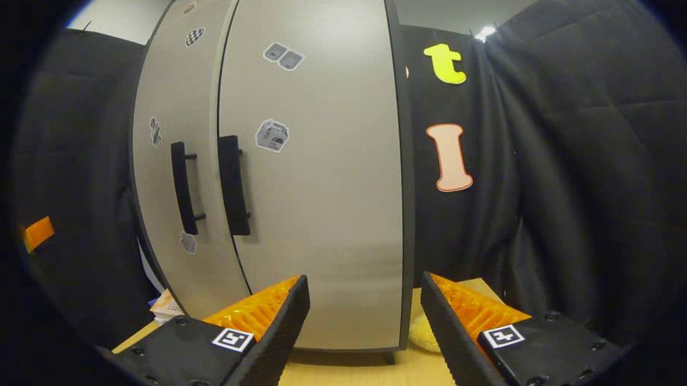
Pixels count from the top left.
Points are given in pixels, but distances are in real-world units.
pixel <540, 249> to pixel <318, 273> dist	89.4 cm
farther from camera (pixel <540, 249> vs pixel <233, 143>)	pixel <540, 249>
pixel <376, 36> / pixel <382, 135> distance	16.8 cm
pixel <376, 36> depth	25.7 cm
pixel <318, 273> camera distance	33.9 cm
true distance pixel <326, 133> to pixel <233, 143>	12.5 cm
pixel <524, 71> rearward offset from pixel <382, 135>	35.8 cm
